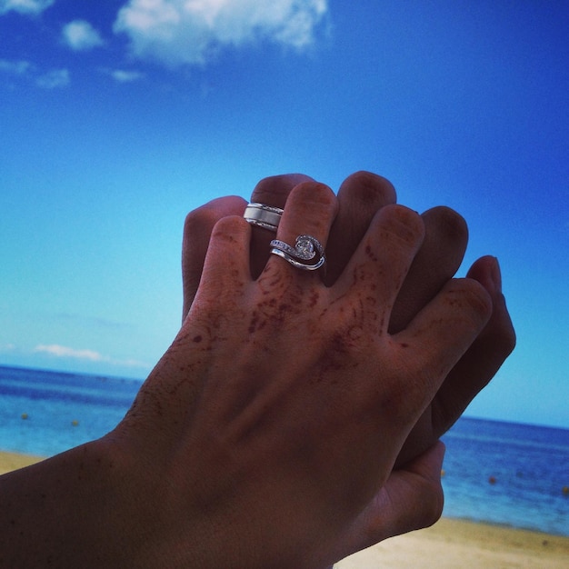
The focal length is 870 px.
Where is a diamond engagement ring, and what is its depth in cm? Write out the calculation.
Pixel: (301, 252)
Edges: (271, 246), (325, 257)
Span in pixels = √((325 - 271)² + (257 - 246)²) = 55 px
Real span ≈ 1.8 cm
Distance = focal length · real span / span in pixels = 870 · 1.8 / 55 = 28.5 cm
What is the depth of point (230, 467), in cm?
24.8
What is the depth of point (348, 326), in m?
0.269
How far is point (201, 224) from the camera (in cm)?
32.9
